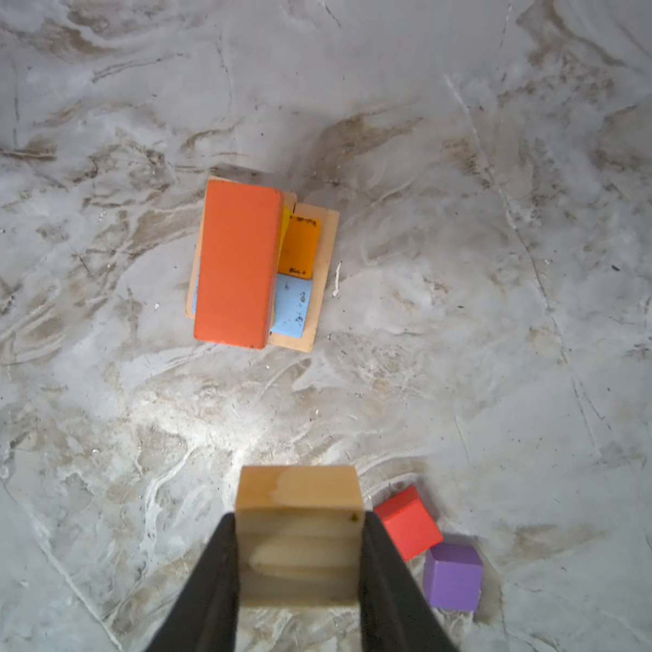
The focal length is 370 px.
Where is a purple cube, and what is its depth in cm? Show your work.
Position in the image: (455, 562)
Opposite edges: (424, 573), (482, 580)
Span in pixels = √((482 - 424)² + (580 - 573)²) = 58 px
Actual span ≈ 3.4 cm
Distance from the camera = focal length · actual span / span in pixels = 370 · 3.4 / 58 = 21.7 cm
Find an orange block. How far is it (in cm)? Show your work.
Position in the image: (244, 209)
Opposite edges: (200, 260), (276, 267)
Span in pixels = √((276 - 200)² + (267 - 260)²) = 76 px
Actual span ≈ 3.0 cm
Distance from the camera = focal length · actual span / span in pixels = 370 · 3.0 / 76 = 14.6 cm
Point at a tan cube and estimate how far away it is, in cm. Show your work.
Position in the image: (299, 506)
Opposite edges: (237, 536), (361, 536)
Span in pixels = 361 - 237 = 124 px
Actual span ≈ 2.9 cm
Distance from the camera = focal length · actual span / span in pixels = 370 · 2.9 / 124 = 8.7 cm
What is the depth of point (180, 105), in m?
0.208
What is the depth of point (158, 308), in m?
0.225
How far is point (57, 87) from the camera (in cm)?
21.0
